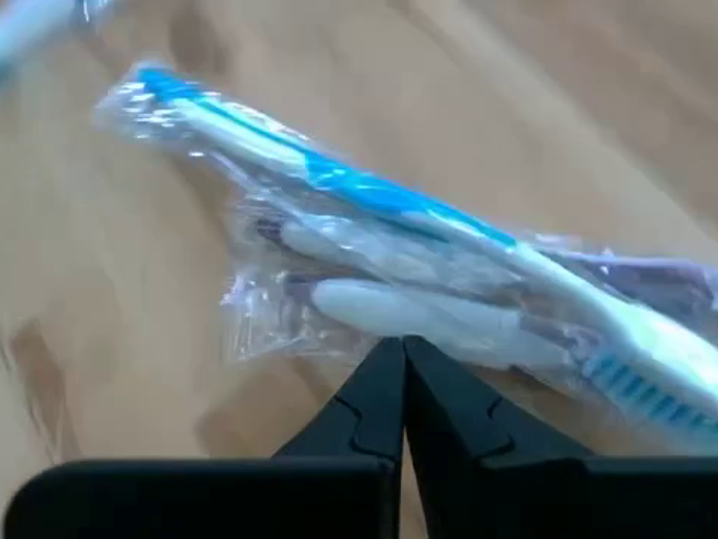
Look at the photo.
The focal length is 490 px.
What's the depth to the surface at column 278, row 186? 12.9 cm.
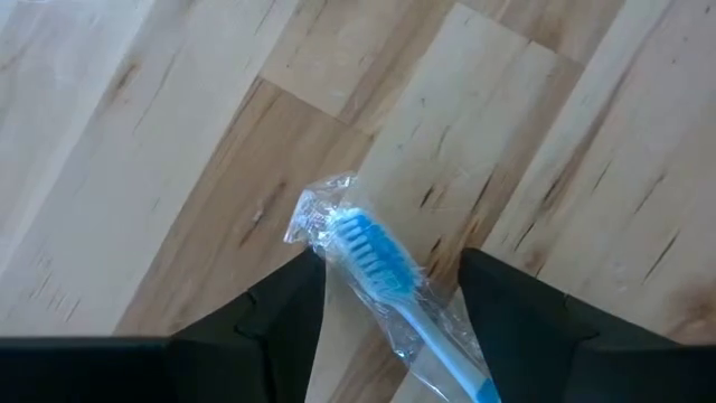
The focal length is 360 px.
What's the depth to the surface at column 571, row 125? 10.9 cm.
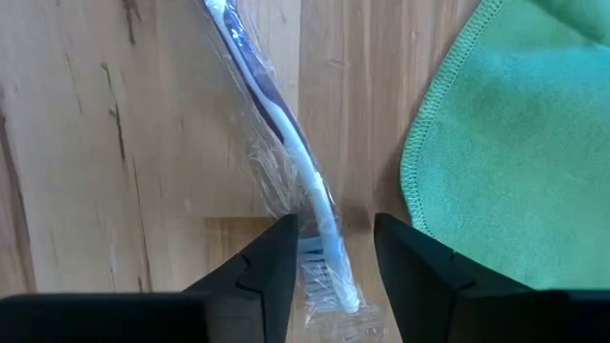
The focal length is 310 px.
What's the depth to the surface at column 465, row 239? 10.3 cm.
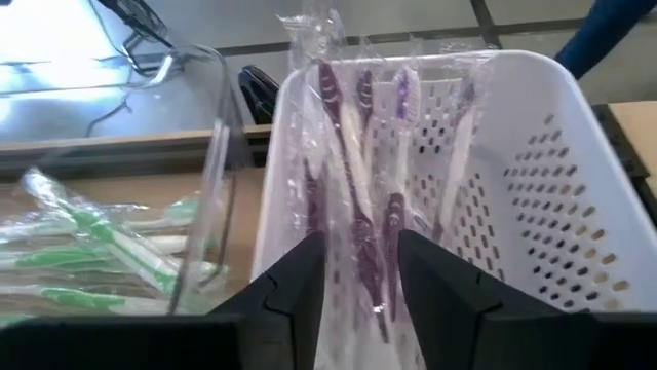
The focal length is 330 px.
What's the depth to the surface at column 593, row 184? 14.7 cm.
